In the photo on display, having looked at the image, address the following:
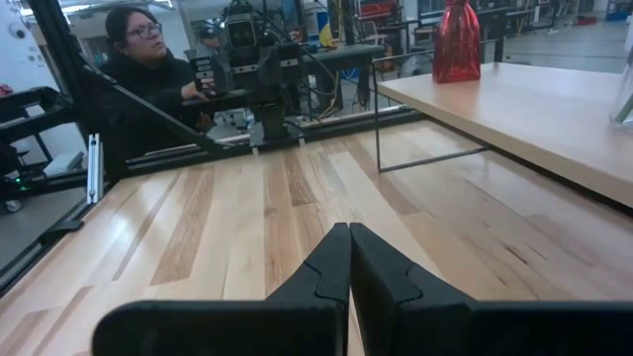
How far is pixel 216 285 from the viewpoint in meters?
0.348

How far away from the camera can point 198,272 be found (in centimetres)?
37.2

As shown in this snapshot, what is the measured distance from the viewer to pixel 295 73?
1.846 feet

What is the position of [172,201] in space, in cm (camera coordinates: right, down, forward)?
(-25.5, 3.9, 56.2)

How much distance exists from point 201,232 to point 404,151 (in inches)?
15.28

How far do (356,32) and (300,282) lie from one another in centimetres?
169.0

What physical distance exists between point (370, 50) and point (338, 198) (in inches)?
37.33

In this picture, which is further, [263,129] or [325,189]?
[263,129]

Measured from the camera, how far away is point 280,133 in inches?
28.82

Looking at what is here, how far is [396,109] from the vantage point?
0.822 meters

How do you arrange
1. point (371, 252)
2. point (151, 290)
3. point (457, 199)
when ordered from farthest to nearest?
point (457, 199) → point (151, 290) → point (371, 252)

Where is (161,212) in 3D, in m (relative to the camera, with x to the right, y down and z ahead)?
(-0.258, 0.055, 0.528)

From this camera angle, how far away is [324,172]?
1.888 feet

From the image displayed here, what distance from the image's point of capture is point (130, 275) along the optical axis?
385 mm

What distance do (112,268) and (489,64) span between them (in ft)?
1.985

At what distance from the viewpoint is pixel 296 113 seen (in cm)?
77.1

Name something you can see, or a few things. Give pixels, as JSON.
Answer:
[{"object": "person", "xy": [149, 69]}]
